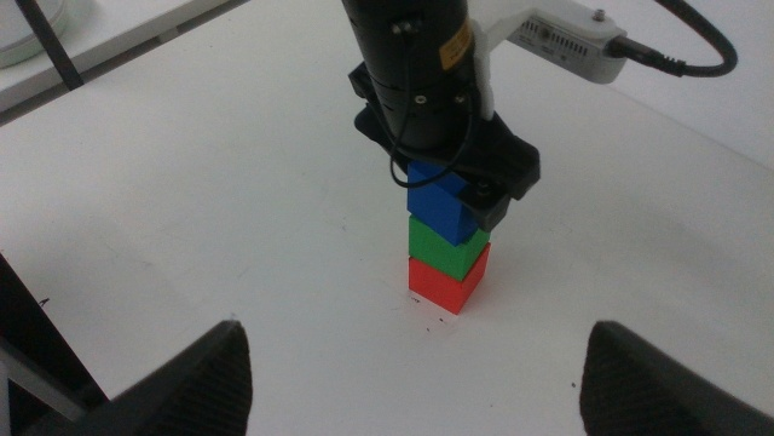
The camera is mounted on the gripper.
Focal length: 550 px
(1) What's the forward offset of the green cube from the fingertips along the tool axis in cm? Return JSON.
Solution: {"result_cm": 27.8}
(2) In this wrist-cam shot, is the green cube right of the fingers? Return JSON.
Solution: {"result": true}
